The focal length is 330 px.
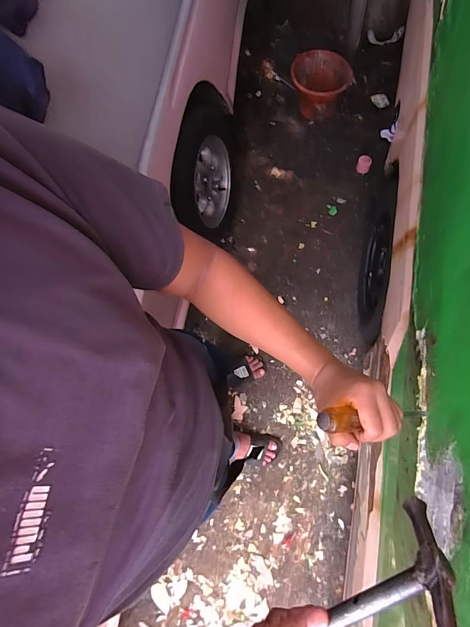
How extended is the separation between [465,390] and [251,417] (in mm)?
1031

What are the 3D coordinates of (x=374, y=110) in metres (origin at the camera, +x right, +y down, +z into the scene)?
(0.668, -0.963, 1.361)

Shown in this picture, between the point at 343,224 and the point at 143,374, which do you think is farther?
the point at 343,224

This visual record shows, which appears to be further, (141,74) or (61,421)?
(141,74)

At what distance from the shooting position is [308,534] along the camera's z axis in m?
1.203

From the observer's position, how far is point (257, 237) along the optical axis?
1.434m

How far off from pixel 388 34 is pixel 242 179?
0.940m

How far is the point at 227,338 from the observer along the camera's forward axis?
4.547ft

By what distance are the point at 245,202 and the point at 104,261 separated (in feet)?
4.239

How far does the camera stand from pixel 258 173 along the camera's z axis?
1.456 metres

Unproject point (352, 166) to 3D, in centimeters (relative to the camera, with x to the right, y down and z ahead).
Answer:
(55.1, -68.6, 136.9)

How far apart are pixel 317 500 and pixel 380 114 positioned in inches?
64.98

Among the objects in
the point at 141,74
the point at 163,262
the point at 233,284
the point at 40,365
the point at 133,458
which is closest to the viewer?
the point at 40,365

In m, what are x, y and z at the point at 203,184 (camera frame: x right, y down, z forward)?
(-0.092, -0.471, 1.163)

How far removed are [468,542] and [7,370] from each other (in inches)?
17.05

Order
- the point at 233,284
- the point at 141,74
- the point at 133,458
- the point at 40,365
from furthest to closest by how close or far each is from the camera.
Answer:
the point at 141,74, the point at 233,284, the point at 133,458, the point at 40,365

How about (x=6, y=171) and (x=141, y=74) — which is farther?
(x=141, y=74)

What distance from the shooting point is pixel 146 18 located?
1.122 metres

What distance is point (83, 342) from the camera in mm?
223

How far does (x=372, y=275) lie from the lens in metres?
1.160

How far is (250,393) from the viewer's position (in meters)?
1.342

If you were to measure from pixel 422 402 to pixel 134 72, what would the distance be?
150.8cm

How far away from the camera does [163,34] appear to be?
117.1 cm
